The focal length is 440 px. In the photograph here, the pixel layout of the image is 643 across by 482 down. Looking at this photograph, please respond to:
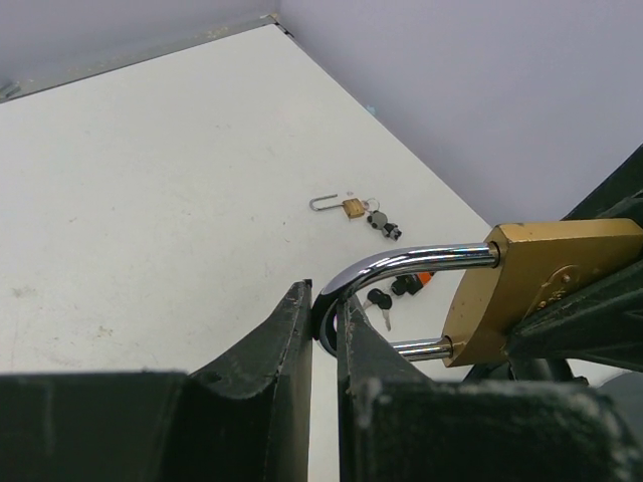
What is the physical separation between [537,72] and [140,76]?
61.5cm

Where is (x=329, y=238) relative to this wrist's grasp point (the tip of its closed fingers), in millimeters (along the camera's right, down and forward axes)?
(9, -22, 503)

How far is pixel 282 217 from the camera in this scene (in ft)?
2.118

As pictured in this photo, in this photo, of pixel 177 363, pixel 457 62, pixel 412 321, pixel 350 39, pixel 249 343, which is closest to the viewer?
pixel 249 343

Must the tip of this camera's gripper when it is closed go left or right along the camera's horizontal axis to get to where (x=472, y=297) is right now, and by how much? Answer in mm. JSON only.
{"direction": "right", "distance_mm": 47}

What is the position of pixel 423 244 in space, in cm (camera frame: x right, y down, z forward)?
(16.7, 0.6, 70.2)

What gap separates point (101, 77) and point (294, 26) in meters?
0.415

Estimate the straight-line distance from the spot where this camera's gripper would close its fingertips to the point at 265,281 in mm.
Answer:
444

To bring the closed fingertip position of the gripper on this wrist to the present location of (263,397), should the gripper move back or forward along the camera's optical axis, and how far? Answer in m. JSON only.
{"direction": "back", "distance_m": 0.093}

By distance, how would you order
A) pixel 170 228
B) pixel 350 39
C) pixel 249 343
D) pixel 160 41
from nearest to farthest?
1. pixel 249 343
2. pixel 170 228
3. pixel 160 41
4. pixel 350 39

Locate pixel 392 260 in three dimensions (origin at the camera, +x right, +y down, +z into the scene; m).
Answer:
(0.021, 0.006, 0.127)

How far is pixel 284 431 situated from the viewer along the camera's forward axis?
67 millimetres

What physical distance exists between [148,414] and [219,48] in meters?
0.857

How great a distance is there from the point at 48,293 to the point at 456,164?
67.5 centimetres

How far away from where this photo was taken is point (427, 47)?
29.02 inches

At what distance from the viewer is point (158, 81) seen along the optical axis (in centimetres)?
70.8

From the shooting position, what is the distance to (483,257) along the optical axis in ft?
0.408

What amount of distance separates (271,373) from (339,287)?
54mm

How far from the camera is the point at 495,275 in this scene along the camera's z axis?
128 mm

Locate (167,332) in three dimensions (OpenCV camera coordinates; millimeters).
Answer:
(-179, 107, 514)

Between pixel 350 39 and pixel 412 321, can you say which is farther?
pixel 350 39

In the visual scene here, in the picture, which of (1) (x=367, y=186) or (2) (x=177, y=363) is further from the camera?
(1) (x=367, y=186)

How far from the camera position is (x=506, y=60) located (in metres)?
0.662

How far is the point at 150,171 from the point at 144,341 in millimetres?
245

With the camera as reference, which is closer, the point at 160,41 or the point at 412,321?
the point at 412,321

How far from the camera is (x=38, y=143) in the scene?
59.0 centimetres

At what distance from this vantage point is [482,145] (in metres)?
0.758
